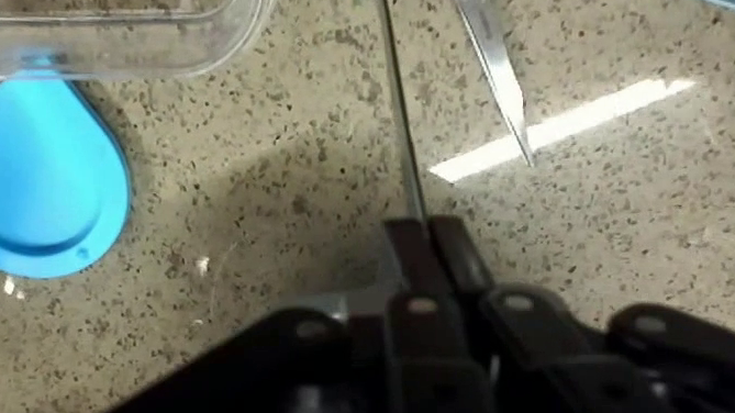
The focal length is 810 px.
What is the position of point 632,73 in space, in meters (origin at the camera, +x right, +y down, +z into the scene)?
(0.126, -0.064, 0.401)

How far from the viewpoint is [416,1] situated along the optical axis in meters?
0.38

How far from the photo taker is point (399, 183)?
420 mm

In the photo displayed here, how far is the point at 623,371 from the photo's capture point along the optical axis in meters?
0.11

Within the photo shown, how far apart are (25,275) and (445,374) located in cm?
37.4

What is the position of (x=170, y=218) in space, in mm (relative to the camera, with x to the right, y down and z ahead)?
(-106, 6, 424)

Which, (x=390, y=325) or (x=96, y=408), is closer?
(x=390, y=325)

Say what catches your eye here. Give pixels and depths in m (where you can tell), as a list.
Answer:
- silver spoon (391, 53): 0.392 m
- clear container (102, 37)

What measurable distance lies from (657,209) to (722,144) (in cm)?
4.3

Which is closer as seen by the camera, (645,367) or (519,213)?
(645,367)

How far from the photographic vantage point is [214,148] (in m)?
0.41

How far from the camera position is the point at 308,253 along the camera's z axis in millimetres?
434

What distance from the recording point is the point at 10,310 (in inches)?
17.47

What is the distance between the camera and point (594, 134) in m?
0.41

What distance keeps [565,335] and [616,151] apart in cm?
31.0

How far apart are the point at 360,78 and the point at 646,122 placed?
0.463 feet

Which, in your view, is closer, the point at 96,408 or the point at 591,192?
the point at 591,192

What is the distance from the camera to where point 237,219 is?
1.397ft
